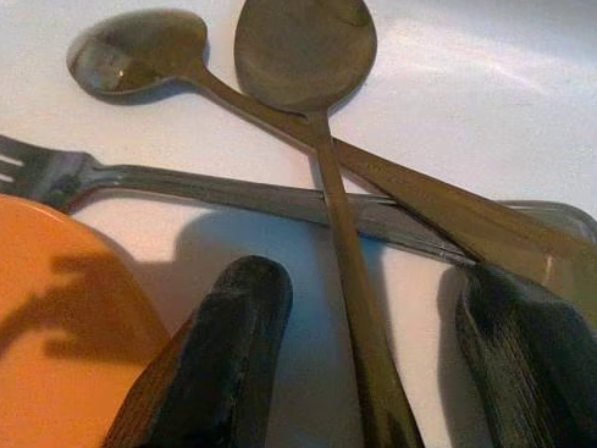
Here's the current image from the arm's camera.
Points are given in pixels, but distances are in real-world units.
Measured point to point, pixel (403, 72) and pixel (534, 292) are 0.08 metres apart.
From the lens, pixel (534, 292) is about 0.08 metres away.
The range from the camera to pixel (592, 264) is 0.10 metres.
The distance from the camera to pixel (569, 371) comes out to 0.06 metres.
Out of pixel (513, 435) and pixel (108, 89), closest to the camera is pixel (513, 435).
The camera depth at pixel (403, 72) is 0.14 metres.
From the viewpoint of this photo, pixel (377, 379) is 0.10 metres away.
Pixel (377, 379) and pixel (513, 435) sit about 0.03 metres from each other.
